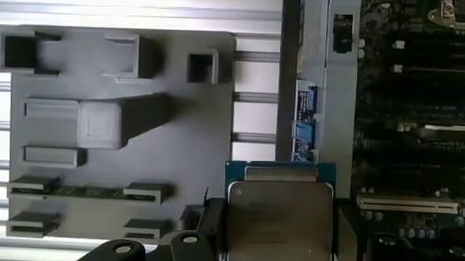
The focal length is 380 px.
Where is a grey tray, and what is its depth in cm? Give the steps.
Location: (202, 150)
Opposite edges: (10, 133), (229, 138)
Size in the image = √((229 - 10)² + (138 - 133)²) = 219 px
True size ≈ 21.6 cm
Depth = focal length · true size / size in the image = 380 · 21.6 / 219 = 37.5 cm
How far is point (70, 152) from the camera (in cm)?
36.2
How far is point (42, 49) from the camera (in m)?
0.369
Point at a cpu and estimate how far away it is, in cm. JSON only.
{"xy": [280, 220], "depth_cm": 15.5}
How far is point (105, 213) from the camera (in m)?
0.373
